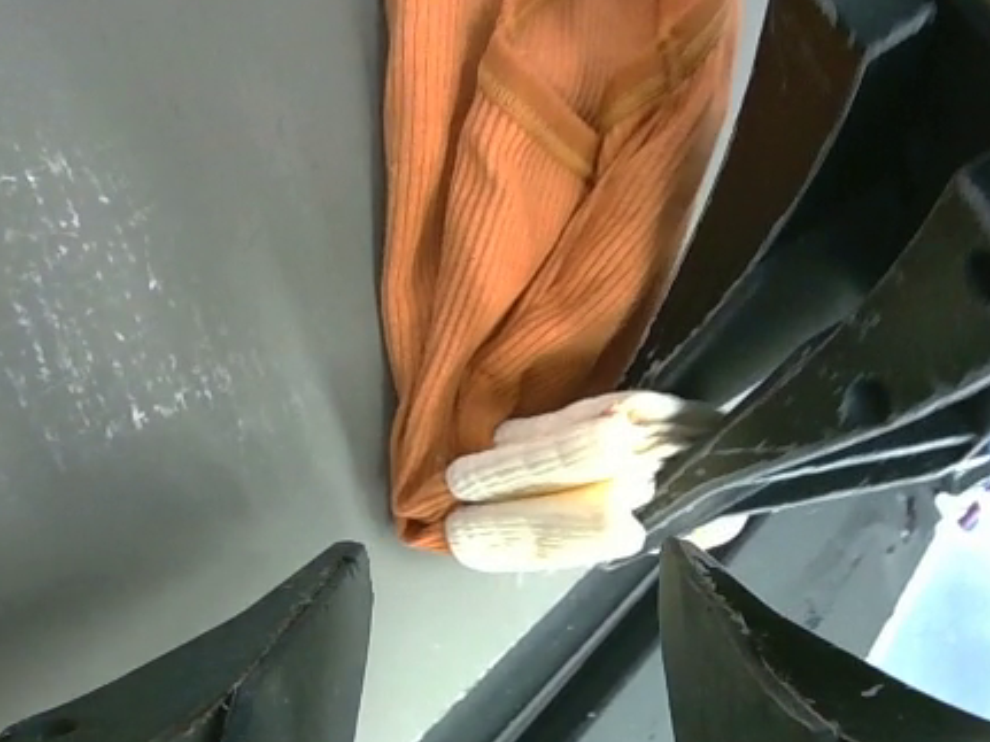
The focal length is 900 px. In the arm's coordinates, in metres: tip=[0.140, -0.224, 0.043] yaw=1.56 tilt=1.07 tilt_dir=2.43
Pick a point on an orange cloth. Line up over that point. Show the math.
Orange cloth: pixel (563, 21)
Where the gripper would land: (372, 532)
Gap right in the image ≈ 0.030 m
Gap up in the image ≈ 0.095 m
Image right, in the arm's axes = (cos(yaw), sin(yaw)) = (cos(1.56), sin(1.56)) = (0.011, 1.000)
Image up, in the arm's axes = (-sin(yaw), cos(yaw)) = (-1.000, 0.011)
Move = gap right × image right + gap up × image up = 0.030 × (0.011, 1.000) + 0.095 × (-1.000, 0.011) = (-0.095, 0.031) m
Target = tip + move = (0.140, -0.224) + (-0.095, 0.031) = (0.045, -0.193) m
Distance to move = √((-0.095)² + 0.031²) = 0.100 m
Lined up before moving (within 0.02 m)? 0.100 ≥ 0.02, so no
